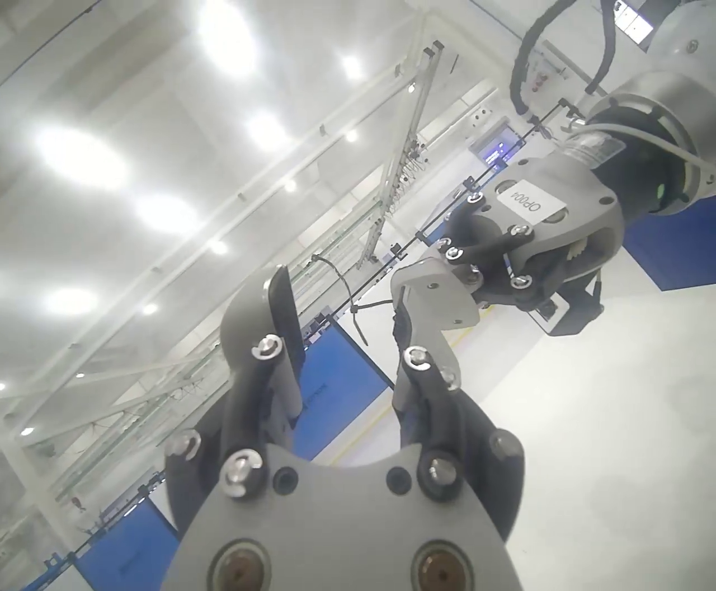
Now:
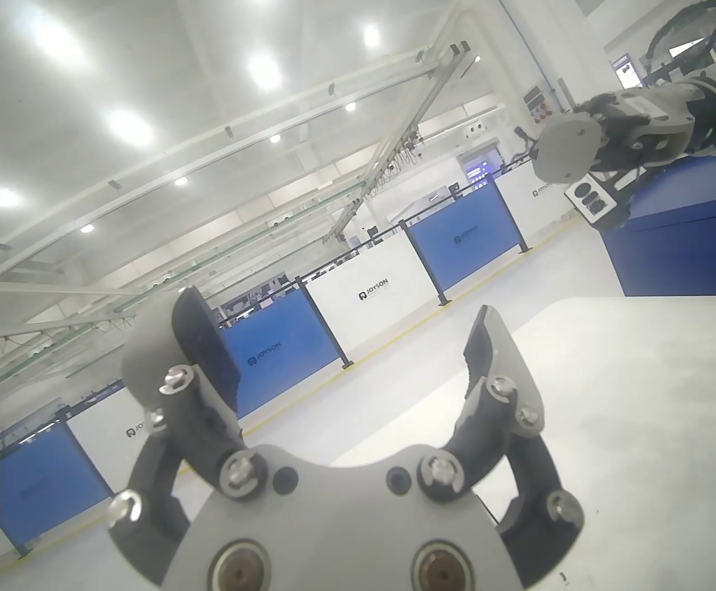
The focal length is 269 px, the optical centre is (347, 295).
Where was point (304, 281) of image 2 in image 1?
[341, 312]
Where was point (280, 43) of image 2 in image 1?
[271, 104]
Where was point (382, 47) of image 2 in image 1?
[365, 72]
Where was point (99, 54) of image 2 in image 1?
[123, 161]
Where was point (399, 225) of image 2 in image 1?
[417, 237]
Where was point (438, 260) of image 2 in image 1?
hidden
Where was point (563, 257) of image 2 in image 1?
hidden
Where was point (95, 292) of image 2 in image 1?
[166, 365]
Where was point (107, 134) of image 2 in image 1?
[148, 226]
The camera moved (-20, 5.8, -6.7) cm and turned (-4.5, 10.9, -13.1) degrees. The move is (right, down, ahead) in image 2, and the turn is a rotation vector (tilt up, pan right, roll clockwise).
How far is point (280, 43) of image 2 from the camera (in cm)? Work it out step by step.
Same point in image 1: (271, 104)
Lens distortion: too large to triangulate
Depth ≈ 350.5 cm
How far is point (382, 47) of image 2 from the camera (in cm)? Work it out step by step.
Same point in image 1: (365, 72)
Lens distortion: too large to triangulate
Depth ≈ 414.9 cm
